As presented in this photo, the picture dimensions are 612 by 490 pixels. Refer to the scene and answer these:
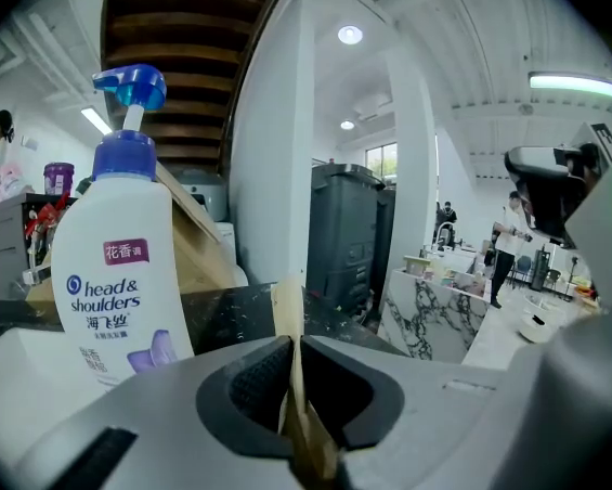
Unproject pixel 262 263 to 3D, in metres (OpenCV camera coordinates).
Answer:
(-0.275, 0.120, 1.011)

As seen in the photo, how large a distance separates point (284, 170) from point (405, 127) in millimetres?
1039

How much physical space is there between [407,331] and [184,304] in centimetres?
91.8

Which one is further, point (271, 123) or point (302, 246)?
point (271, 123)

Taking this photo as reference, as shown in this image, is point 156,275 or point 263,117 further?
point 263,117

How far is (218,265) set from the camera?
419mm

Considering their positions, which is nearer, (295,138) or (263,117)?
(295,138)

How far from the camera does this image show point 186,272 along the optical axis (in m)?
0.30

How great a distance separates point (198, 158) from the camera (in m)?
1.70

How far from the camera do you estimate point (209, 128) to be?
145.0cm

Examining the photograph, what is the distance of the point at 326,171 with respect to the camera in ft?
2.78

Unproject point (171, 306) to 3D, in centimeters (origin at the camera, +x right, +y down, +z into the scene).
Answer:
(-7.3, 3.3, 7.0)

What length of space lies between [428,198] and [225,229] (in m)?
1.31

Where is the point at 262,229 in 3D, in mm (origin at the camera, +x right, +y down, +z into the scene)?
(-266, -98, 984)

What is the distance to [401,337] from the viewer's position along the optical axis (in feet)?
2.34

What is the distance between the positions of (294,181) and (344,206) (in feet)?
1.20

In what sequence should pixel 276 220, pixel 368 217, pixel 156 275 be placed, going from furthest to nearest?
1. pixel 368 217
2. pixel 276 220
3. pixel 156 275

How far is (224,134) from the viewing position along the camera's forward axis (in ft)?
5.02

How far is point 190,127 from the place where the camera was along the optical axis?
4.398 ft

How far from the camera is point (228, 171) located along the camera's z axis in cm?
201.8

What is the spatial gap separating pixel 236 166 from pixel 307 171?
1.44 m

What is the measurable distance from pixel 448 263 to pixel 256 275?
1256 millimetres

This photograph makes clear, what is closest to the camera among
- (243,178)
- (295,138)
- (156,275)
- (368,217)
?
(156,275)
